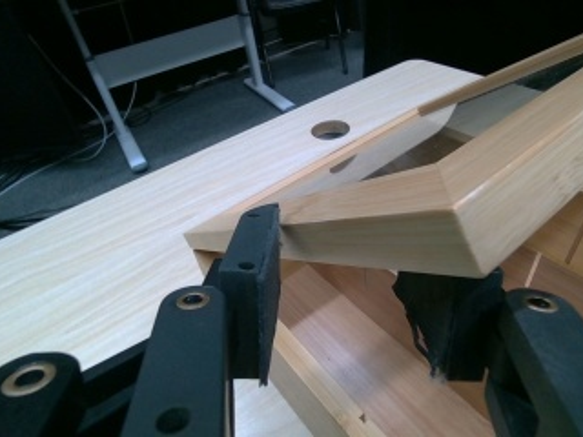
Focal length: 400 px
Please tell me whether point (x=26, y=82) or point (x=199, y=321) is farther from the camera.
a. point (x=199, y=321) b. point (x=26, y=82)

b

how far apart point (x=283, y=317) and point (x=26, y=82)
a. 742 centimetres b. 298 centimetres c. 188 centimetres d. 470 centimetres

c

Distance of point (x=487, y=226) from the lens?
a. 14 centimetres b. 7 centimetres

b

Which one's nearer, point (x=270, y=99) or point (x=235, y=299)?
a. point (x=235, y=299) b. point (x=270, y=99)

a

Checking: how far is point (x=150, y=42) from my camera right now?
a. 668 centimetres b. 358 centimetres c. 192 centimetres

c

Tell me the distance between the camera and point (x=283, y=317).
a. 105 centimetres b. 30 centimetres c. 57 centimetres

b

